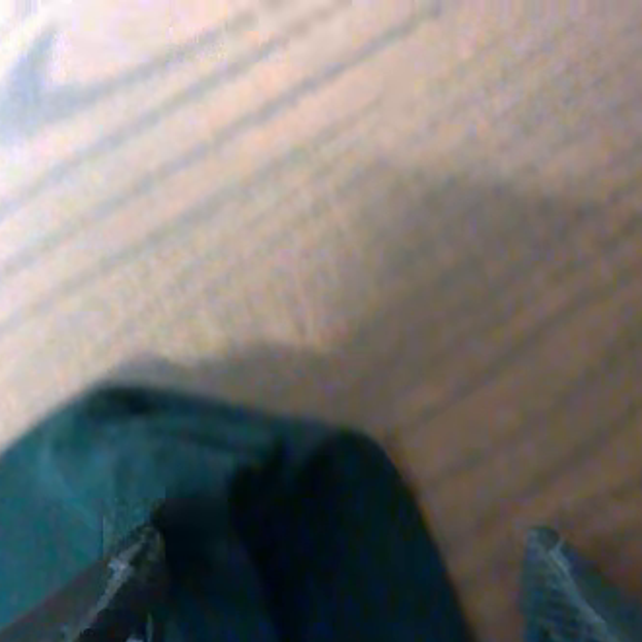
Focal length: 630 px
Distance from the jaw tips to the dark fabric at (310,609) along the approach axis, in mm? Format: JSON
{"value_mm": 10}
